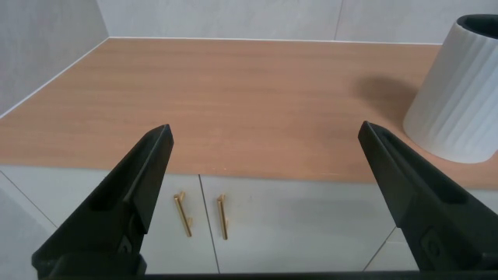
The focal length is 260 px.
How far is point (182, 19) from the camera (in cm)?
84.5
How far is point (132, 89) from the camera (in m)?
0.614
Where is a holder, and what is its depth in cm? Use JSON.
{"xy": [459, 93], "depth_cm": 37.8}
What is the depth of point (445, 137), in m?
0.416
